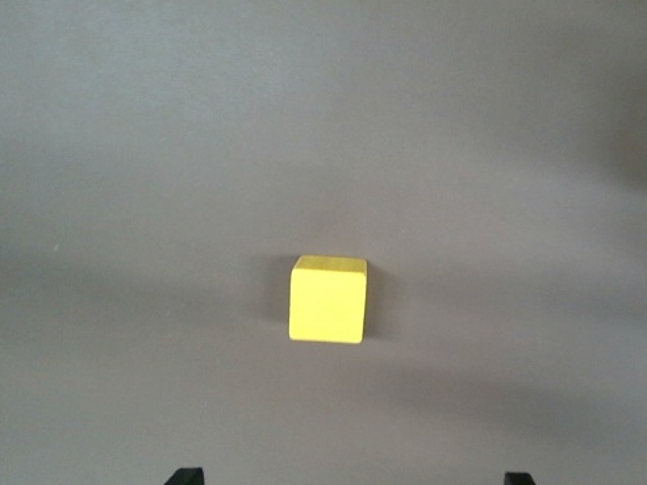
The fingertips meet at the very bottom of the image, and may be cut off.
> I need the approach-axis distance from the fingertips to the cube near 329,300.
18.5 centimetres.
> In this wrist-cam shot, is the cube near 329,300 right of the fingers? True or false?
false
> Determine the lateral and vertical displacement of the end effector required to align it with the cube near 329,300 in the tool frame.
Left 3.0 centimetres, then up 3.8 centimetres.
